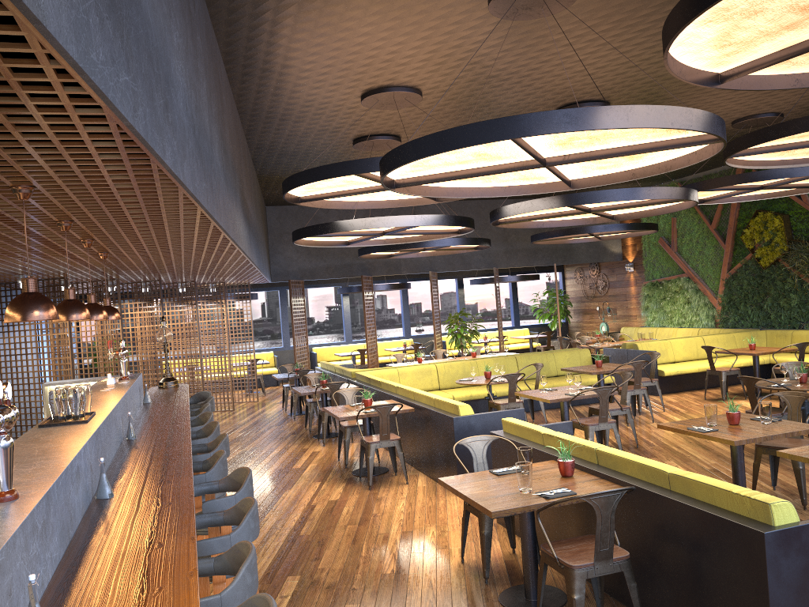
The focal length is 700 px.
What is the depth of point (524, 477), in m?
4.28
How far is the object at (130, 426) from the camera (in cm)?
537.3
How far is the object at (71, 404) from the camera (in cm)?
441.1
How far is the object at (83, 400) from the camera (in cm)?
454.9
